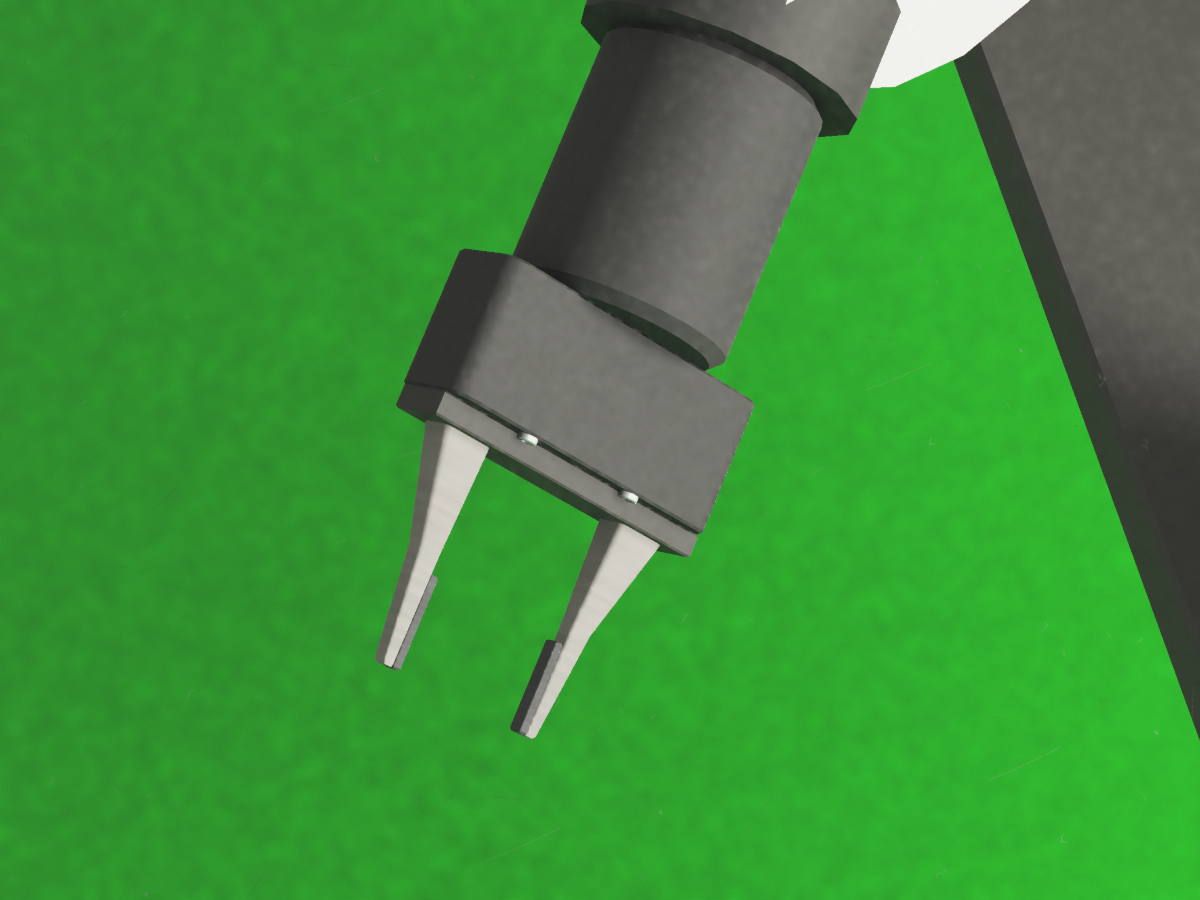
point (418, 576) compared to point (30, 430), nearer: Point (418, 576).
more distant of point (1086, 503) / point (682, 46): Point (1086, 503).
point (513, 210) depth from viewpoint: 2.60 metres.
